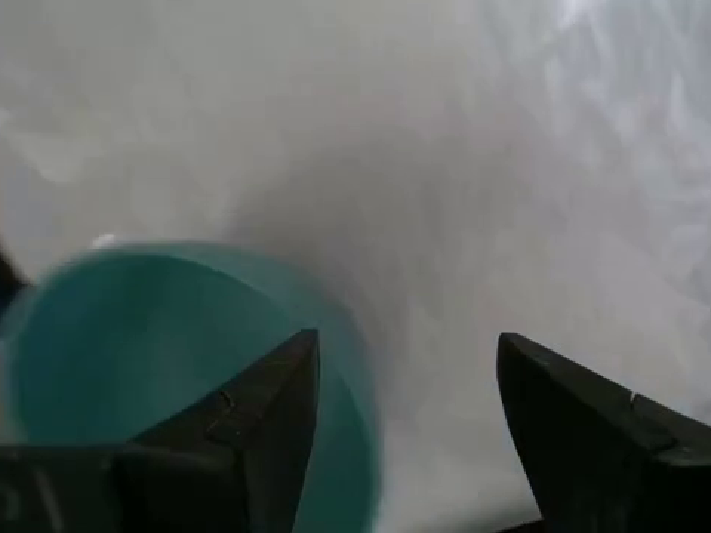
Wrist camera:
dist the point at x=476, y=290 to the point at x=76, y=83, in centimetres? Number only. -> 22
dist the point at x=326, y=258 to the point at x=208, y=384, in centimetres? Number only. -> 9
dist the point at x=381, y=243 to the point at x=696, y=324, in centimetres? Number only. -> 15
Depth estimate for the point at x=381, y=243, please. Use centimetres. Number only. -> 23
